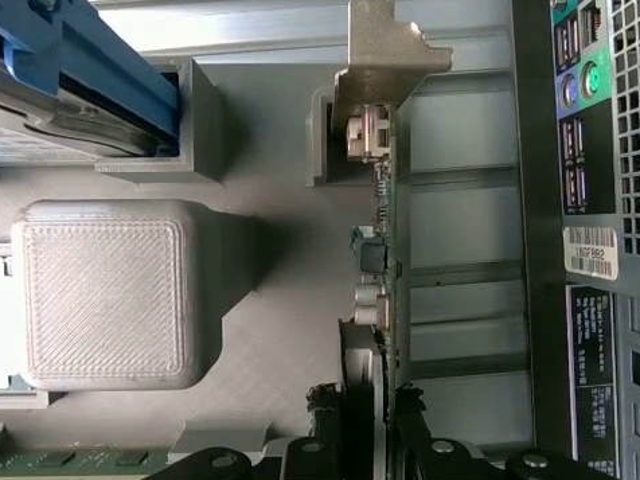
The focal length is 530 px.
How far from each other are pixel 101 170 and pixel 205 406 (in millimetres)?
105

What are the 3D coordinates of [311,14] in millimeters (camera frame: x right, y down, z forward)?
(-3, -92, 219)

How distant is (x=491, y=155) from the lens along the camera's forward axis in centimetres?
21.8

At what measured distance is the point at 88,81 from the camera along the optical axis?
112mm

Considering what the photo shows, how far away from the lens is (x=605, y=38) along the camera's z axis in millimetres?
166

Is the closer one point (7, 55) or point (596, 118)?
point (7, 55)

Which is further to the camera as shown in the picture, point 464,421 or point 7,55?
point 464,421

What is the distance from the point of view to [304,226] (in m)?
0.22

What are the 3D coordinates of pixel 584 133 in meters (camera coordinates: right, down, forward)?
(0.093, -0.037, 0.183)

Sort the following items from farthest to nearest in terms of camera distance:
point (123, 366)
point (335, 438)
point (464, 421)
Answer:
1. point (464, 421)
2. point (335, 438)
3. point (123, 366)

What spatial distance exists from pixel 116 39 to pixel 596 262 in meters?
0.16

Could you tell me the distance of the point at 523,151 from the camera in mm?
203

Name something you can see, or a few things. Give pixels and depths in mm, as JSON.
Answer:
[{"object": "gpu", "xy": [379, 261], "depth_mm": 150}]

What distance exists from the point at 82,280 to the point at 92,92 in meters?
0.06

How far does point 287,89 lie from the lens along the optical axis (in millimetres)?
216

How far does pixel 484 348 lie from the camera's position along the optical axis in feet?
0.73

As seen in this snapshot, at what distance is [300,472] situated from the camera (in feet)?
0.32

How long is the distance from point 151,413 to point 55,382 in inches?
6.07
